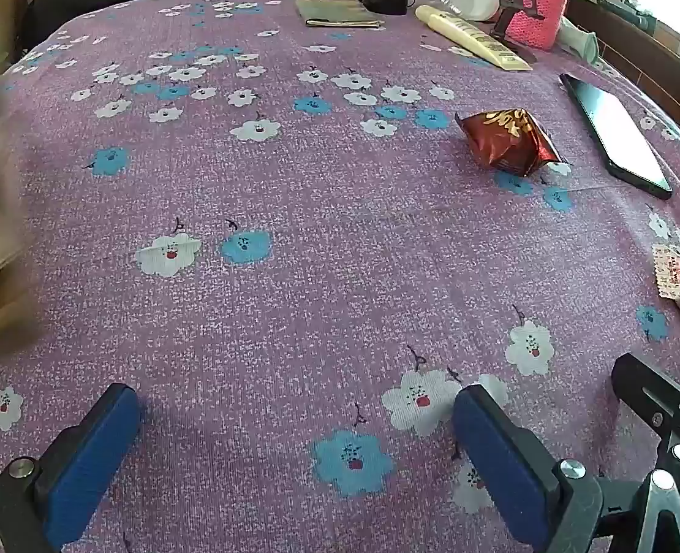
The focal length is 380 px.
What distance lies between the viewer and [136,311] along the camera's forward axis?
0.409 ft

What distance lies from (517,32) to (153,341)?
1.723ft

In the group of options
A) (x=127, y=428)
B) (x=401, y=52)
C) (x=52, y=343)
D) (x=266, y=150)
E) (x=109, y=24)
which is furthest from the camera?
(x=109, y=24)

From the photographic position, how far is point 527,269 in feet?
0.510

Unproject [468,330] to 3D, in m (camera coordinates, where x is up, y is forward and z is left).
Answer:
(-0.020, 0.134, -0.048)

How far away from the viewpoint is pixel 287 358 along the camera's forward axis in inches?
4.76

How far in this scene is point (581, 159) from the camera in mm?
223

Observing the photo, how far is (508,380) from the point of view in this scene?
12.3 cm

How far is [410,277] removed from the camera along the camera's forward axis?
146 mm

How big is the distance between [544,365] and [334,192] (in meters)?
0.117

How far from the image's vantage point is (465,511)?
0.312ft

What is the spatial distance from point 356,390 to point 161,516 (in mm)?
73

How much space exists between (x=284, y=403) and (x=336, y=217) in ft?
0.271

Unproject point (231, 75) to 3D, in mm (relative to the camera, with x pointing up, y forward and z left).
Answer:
(146, 236, 74)

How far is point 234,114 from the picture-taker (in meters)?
0.206

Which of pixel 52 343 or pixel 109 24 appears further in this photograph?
pixel 109 24

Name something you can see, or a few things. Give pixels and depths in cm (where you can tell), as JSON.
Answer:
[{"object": "dark red foil snack", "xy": [508, 140], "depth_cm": 17.9}, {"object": "black phone", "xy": [615, 137]}]

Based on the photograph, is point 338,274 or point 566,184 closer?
point 338,274
